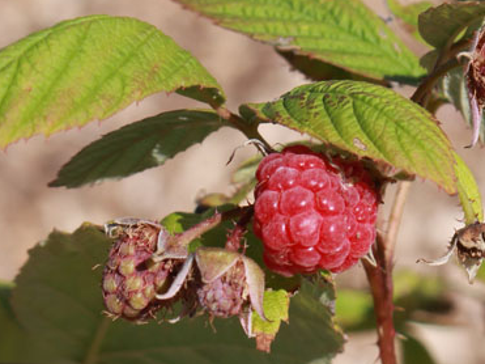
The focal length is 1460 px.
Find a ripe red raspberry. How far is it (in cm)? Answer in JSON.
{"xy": [313, 211], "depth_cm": 20.7}
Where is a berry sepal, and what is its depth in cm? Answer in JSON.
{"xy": [475, 246], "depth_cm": 20.6}
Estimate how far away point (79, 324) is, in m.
0.276
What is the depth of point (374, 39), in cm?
25.2
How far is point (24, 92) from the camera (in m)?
0.204
